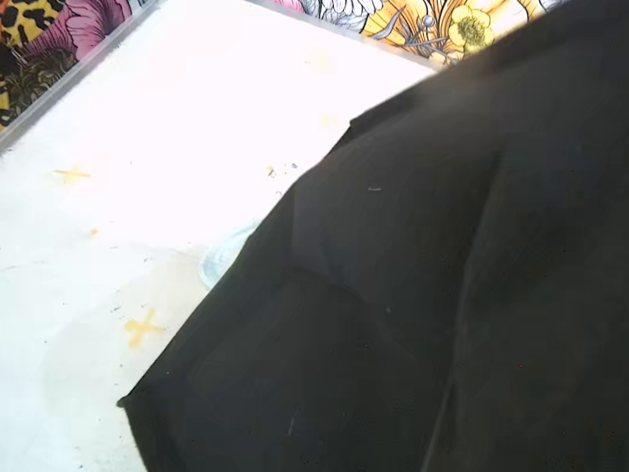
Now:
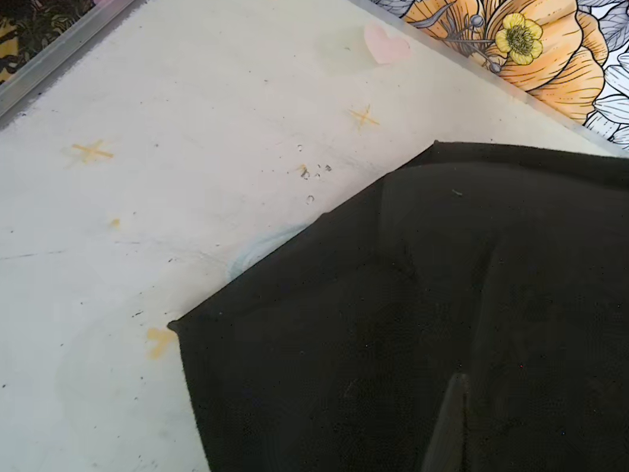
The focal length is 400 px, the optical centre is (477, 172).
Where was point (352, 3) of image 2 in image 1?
[314, 28]
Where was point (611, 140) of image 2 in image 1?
hidden
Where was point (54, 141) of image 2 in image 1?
[37, 169]
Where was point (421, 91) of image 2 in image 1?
[381, 91]
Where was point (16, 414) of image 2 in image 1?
[3, 405]
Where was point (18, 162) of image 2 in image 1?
[5, 190]
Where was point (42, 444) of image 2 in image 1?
[27, 431]
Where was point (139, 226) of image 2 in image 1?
[116, 233]
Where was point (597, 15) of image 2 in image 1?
out of view
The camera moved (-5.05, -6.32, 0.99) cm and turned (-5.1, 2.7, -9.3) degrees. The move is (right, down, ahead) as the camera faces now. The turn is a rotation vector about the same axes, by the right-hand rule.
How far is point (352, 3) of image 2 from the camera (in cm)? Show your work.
Match in image 1: (314, 28)
Lens distortion: small, but non-square pixels can throw off triangulation
Estimated depth ≈ 44.0 cm
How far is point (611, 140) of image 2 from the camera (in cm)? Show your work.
Match in image 1: hidden, so can't triangulate
Estimated depth ≈ 57.0 cm
